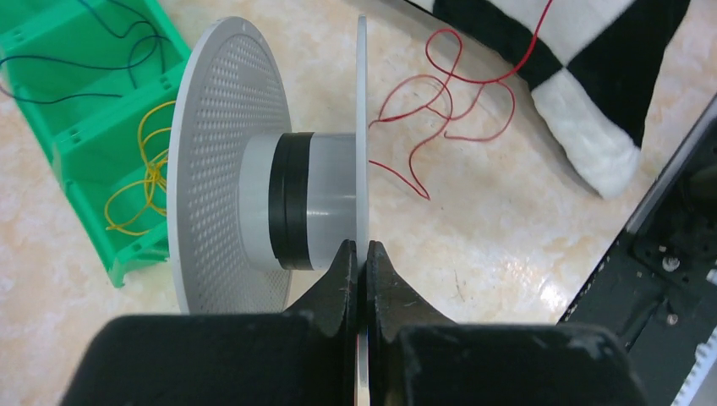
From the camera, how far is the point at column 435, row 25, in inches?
The depth is 16.9 in.

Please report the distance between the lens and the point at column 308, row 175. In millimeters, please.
That's 177 mm.

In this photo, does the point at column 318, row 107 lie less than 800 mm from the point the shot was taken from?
Yes

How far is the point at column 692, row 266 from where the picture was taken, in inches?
Close to 14.0 in.

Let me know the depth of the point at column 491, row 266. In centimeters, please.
Depth: 36.8 cm.

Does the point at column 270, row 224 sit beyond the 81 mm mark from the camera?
Yes

